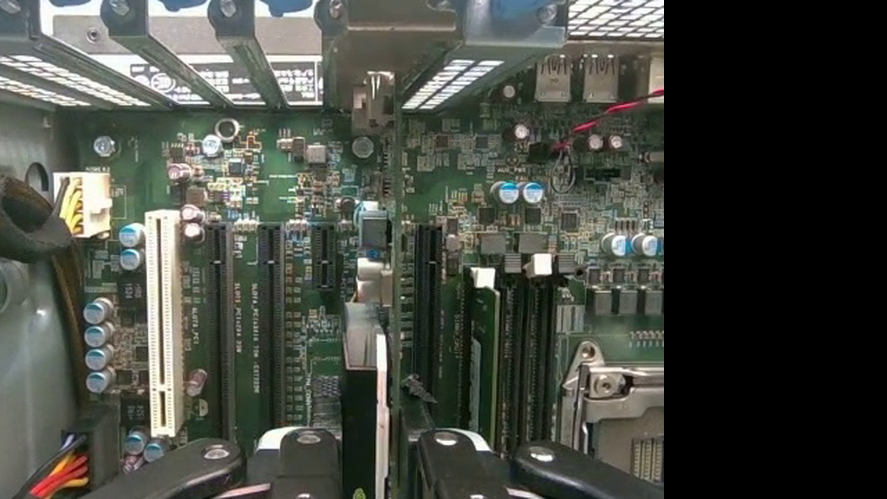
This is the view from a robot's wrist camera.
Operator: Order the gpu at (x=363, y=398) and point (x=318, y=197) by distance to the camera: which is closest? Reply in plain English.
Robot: That would be the gpu at (x=363, y=398).
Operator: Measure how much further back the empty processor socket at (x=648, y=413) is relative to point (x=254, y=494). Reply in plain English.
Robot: It's 13.1 cm farther away.
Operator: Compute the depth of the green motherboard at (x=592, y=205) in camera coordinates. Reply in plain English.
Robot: It's about 21.5 cm away.
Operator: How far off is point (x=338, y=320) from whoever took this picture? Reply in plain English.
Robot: Its depth is about 22.0 cm.
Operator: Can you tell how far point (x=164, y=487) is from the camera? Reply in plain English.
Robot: Depth: 8.9 cm.
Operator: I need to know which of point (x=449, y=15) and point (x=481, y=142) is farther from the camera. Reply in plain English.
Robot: Point (x=481, y=142) is further.
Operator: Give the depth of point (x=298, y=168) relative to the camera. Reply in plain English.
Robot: I'd estimate 21.3 cm.
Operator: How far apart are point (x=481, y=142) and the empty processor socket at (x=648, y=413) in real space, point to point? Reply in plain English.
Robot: I get 13.2 cm.
